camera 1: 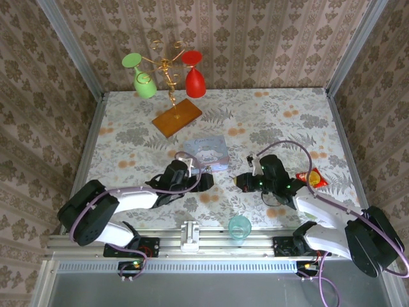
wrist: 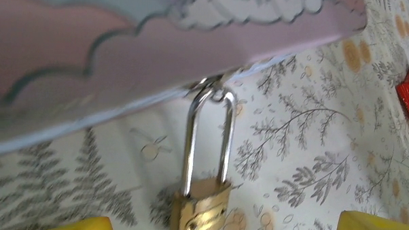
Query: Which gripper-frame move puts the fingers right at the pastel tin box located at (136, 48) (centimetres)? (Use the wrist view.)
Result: 1.7 centimetres left, then 6.4 centimetres up, then 1.9 centimetres back
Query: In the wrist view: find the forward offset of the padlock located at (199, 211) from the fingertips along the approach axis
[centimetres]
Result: 1.9 centimetres
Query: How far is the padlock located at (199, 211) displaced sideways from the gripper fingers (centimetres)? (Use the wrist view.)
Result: 1.1 centimetres left
